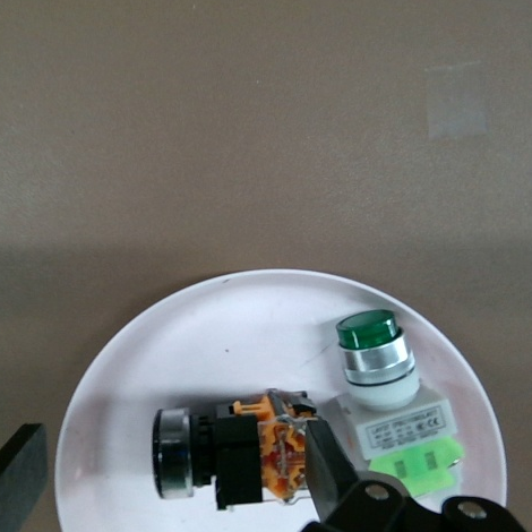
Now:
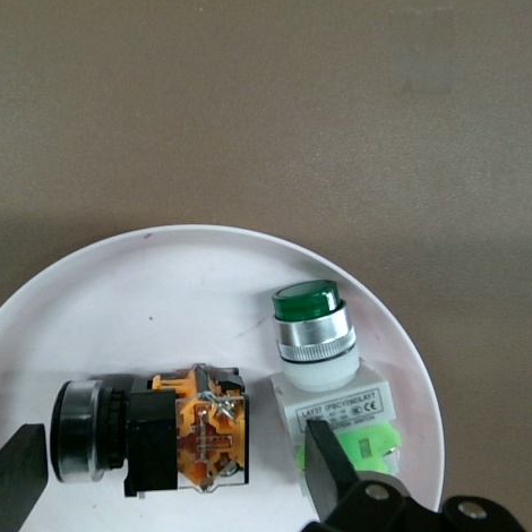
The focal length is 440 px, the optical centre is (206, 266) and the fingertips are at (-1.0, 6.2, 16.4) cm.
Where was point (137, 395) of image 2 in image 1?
[222, 420]
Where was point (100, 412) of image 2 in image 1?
[192, 436]
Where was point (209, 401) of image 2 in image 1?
[287, 422]
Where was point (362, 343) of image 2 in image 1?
[420, 365]
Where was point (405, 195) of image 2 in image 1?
[450, 228]
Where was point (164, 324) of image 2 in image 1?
[239, 354]
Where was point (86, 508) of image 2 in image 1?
[176, 523]
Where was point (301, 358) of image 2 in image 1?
[367, 381]
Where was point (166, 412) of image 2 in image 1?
[250, 434]
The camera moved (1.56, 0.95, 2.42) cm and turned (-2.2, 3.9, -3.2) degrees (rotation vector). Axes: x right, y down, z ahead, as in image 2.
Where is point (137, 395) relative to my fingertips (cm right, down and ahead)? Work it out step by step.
Match in image 1: (222, 420)
Lens distortion: small
Without the rotation = (222, 420) rotated by (2.2, -3.9, 3.2) degrees = (184, 401)
Shift in x = 184 - 137 = 47 px
Pixels from centre = 184 - 206 = -22 px
Depth = (focal length · move right - pixels from centre · move ahead) / shift = (440 · 1.56 - (-22) · 2.42) / 47 = (686.4 - (-53.24)) / 47 = 739.64 / 47 = 15.7 cm
Right of the camera = (x - centre x) · depth / focal length = (137 - 206) · 15.7 / 440 = -2.5 cm
Down from the camera = (y - centre y) · depth / focal length = (395 - 266) · 15.7 / 440 = 4.6 cm
From the fingertips = (right, down, depth) - fingertips = (-2.5, 4.6, 15.7) - (-1.0, 6.2, 16.4) = (-1.5, -1.6, -0.7) cm
Between the fingers? maybe
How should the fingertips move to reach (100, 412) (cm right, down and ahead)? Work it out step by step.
Match in image 1: (192, 436)
Lens distortion: small
Without the rotation = (192, 436) rotated by (2.2, -3.9, 3.2) degrees = (153, 416)
Shift in x = 153 - 100 = 53 px
Pixels from centre = 153 - 206 = -53 px
Depth = (focal length · move right - pixels from centre · move ahead) / shift = (440 · 1.56 - (-53) · 2.42) / 53 = (686.4 - (-128.26)) / 53 = 814.66 / 53 = 15.4 cm
Right of the camera = (x - centre x) · depth / focal length = (100 - 206) · 15.4 / 440 = -3.7 cm
Down from the camera = (y - centre y) · depth / focal length = (412 - 266) · 15.4 / 440 = 5.1 cm
From the fingertips = (right, down, depth) - fingertips = (-3.7, 5.1, 15.4) - (-1.0, 6.2, 16.4) = (-2.7, -1.1, -1.0) cm
Between the fingers? maybe
